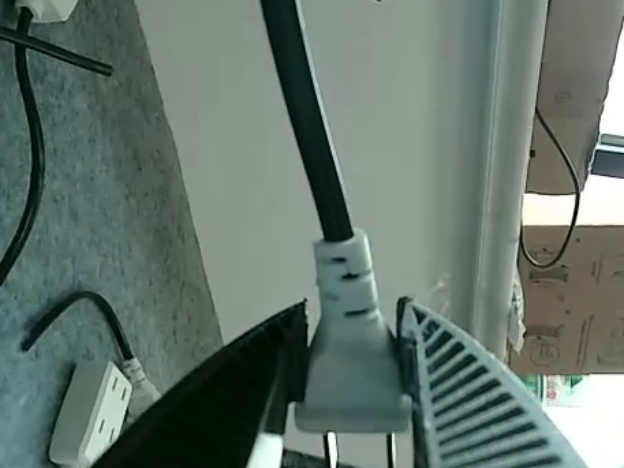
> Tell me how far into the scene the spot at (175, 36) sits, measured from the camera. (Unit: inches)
approximately 17.6 in
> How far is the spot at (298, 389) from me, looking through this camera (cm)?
approximately 12.0 cm
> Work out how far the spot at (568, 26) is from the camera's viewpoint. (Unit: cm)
approximately 38.4 cm
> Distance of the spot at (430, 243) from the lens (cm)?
approximately 50.6 cm
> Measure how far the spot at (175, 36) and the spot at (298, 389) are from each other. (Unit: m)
approximately 0.380 m
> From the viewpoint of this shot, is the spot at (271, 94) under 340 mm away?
no
